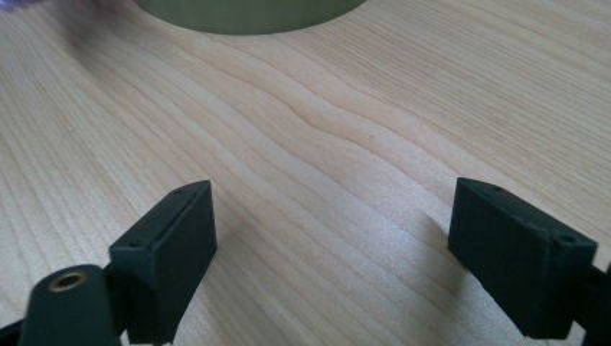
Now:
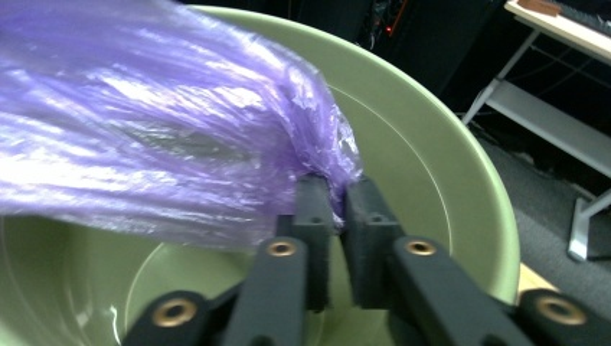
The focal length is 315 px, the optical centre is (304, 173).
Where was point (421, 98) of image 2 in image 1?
out of view
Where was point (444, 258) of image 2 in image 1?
on the gripper
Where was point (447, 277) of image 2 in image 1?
on the gripper
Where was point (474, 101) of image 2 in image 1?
out of view
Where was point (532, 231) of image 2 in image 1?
out of view
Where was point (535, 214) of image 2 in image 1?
out of view
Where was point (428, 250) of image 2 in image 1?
on the gripper
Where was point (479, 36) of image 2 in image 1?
out of view
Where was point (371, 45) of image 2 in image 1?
out of view
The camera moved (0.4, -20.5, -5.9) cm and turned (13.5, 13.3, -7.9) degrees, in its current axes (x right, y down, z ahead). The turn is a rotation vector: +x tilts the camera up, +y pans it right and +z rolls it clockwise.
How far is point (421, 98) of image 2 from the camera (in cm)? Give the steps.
Same point in image 1: out of view, so can't triangulate
Depth by eye: about 19.2 cm
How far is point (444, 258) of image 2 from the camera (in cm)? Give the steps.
Same point in image 1: it moves with the camera, so can't triangulate
Depth by eye: about 6.5 cm
